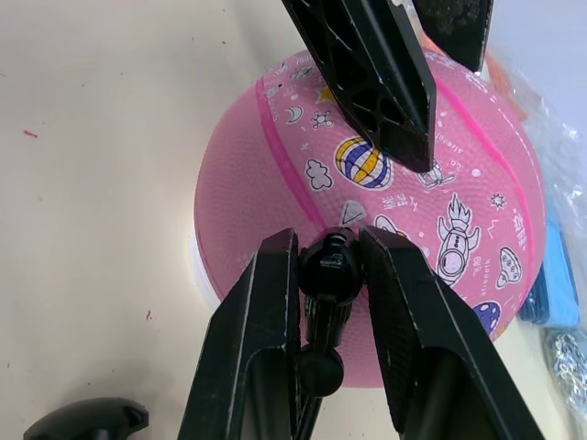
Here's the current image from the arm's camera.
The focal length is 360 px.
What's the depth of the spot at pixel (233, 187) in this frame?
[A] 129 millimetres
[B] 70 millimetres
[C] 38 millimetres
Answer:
[A]
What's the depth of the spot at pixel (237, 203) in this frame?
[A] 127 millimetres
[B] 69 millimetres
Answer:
[A]
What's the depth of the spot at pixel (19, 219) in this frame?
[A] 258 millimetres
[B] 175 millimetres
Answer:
[B]
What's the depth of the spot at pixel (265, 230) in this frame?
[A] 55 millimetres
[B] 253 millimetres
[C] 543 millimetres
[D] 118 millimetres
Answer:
[D]
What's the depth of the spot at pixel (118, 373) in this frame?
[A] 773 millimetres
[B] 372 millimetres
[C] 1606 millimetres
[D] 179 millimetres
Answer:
[D]
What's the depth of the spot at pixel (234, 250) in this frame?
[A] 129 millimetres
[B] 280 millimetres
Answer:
[A]
